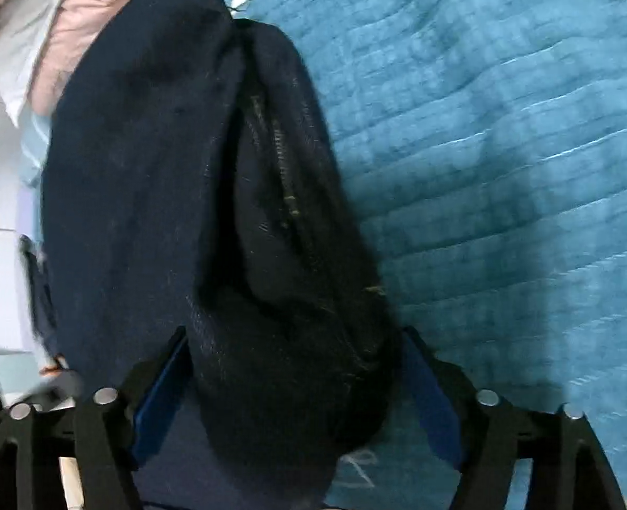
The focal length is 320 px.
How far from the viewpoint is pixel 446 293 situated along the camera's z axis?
11.4 centimetres

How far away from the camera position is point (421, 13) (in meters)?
0.111

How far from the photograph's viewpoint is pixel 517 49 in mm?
90

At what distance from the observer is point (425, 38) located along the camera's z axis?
0.368ft

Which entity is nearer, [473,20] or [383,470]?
[473,20]

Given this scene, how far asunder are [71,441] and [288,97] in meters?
0.149

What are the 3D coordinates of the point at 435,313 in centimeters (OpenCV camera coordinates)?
(4.6, 2.2, 11.6)

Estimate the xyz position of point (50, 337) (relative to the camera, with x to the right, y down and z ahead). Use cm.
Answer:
(-45.0, 14.6, 41.0)

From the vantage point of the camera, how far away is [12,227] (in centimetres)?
58.7

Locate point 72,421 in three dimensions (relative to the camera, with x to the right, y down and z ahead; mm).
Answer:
(-61, 44, 58)

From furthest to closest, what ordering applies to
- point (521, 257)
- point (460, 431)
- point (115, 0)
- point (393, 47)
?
point (115, 0), point (393, 47), point (521, 257), point (460, 431)

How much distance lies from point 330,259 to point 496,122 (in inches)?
3.30

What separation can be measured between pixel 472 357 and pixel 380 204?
0.070 m

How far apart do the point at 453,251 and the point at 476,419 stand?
6.3 centimetres

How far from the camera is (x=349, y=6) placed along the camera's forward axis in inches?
5.21

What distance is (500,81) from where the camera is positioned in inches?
3.80

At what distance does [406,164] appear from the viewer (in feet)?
0.399

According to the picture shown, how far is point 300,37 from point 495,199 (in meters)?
0.132

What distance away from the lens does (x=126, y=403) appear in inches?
2.64

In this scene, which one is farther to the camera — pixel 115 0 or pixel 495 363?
pixel 115 0

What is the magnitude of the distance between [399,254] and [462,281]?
0.090 ft

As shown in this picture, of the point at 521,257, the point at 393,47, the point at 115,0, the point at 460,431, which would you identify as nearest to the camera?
the point at 460,431

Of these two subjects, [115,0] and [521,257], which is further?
[115,0]
